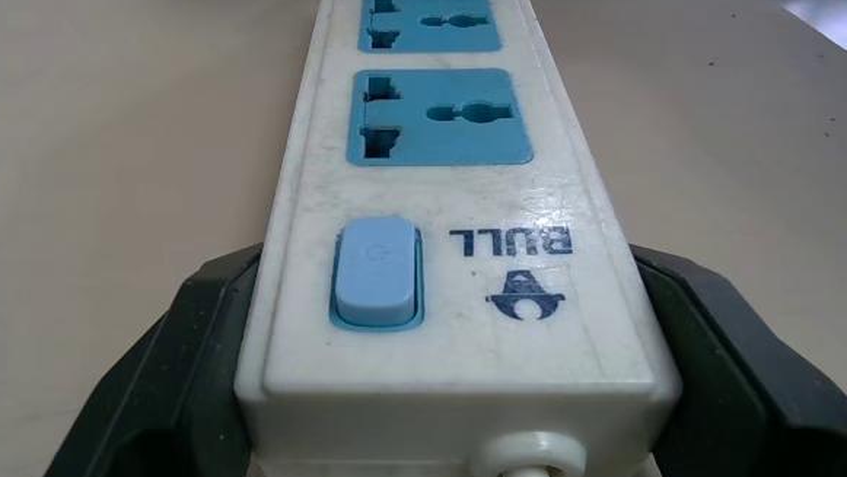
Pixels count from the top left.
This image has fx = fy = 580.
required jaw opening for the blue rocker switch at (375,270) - 1.1 cm
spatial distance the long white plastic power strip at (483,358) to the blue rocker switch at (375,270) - 1.8 cm
